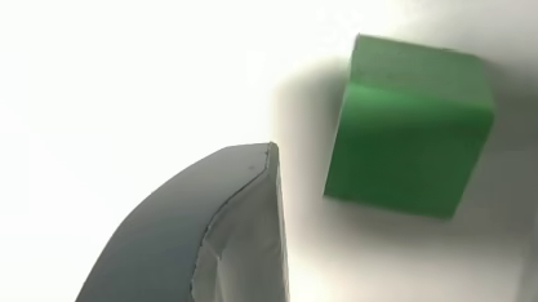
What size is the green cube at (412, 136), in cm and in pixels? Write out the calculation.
True size ≈ 5.1 cm
Endpoints: (398, 209), (430, 48)
Apparent size = √((430 − 398)² + (209 − 48)²) = 164 px
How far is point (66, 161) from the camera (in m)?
0.22
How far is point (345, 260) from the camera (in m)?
0.22
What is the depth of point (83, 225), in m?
0.24
